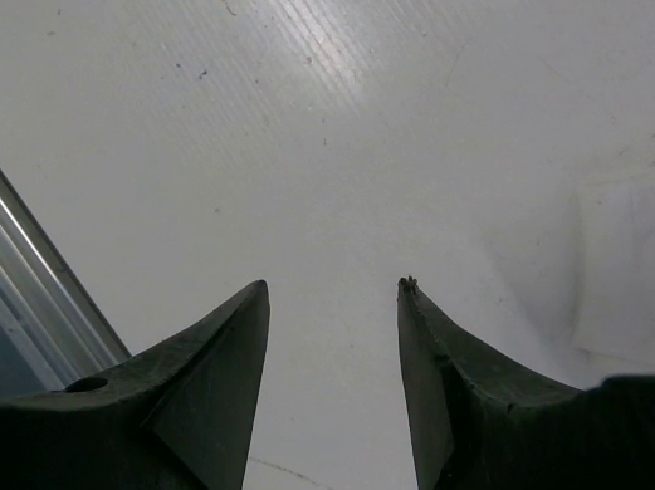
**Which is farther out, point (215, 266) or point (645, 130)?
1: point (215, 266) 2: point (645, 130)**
1

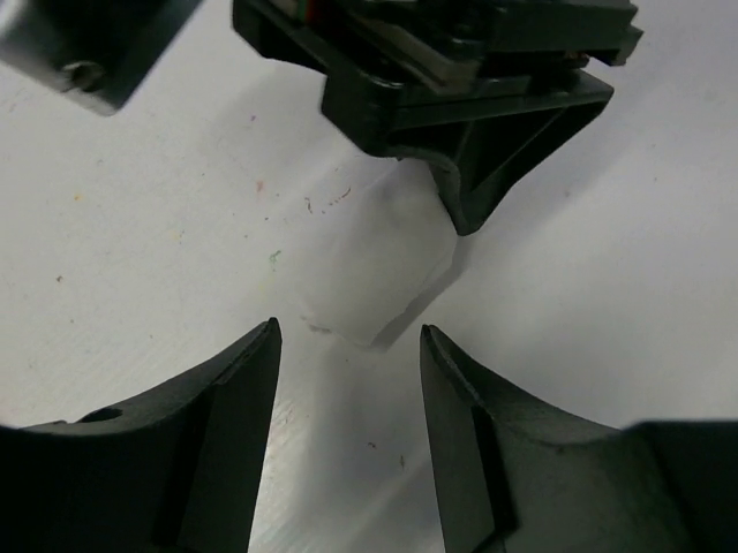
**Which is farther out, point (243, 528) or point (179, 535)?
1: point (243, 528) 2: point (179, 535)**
1

